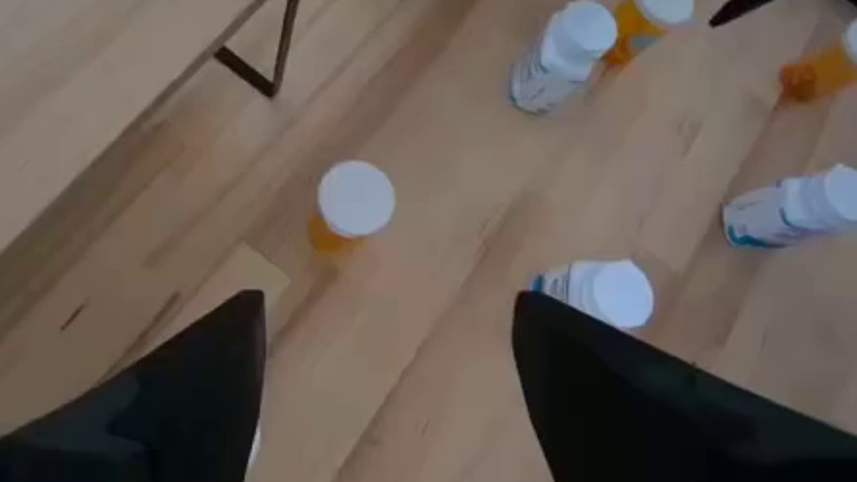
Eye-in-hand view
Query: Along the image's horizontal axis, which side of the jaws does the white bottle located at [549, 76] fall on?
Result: right
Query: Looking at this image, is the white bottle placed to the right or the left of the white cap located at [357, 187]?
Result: right
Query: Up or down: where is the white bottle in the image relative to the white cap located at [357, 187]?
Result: up
